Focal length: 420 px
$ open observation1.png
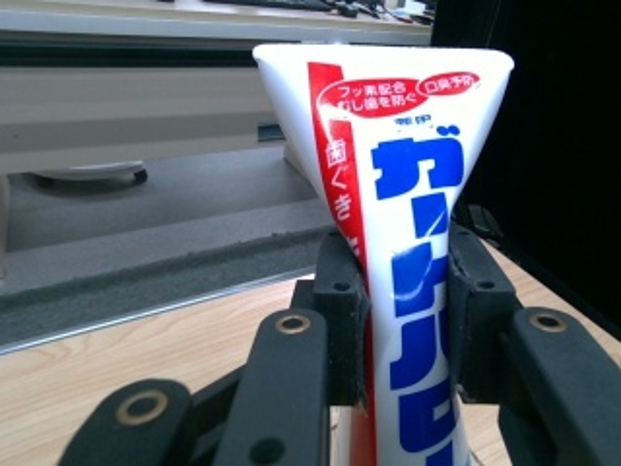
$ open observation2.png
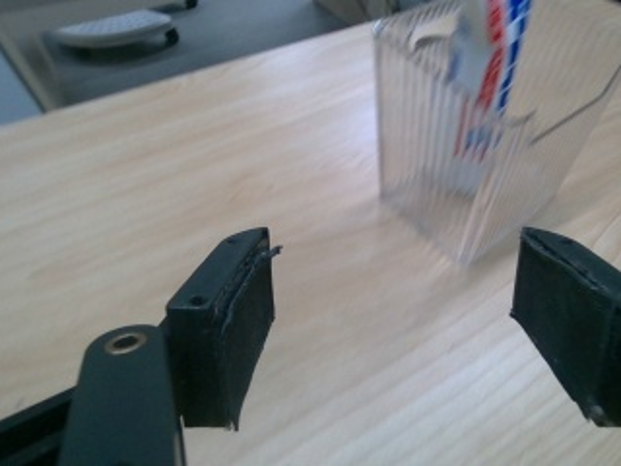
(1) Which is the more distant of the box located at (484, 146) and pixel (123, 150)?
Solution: pixel (123, 150)
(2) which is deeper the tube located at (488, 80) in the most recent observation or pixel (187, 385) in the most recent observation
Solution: tube located at (488, 80) in the most recent observation
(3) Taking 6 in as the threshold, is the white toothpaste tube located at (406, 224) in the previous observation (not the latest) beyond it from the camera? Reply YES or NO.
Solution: NO
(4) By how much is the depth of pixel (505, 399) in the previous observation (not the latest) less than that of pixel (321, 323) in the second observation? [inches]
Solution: 6.1
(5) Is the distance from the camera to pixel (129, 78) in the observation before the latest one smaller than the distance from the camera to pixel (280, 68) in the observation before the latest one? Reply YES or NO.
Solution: NO
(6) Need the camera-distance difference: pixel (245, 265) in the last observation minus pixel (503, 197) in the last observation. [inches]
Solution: -4.7
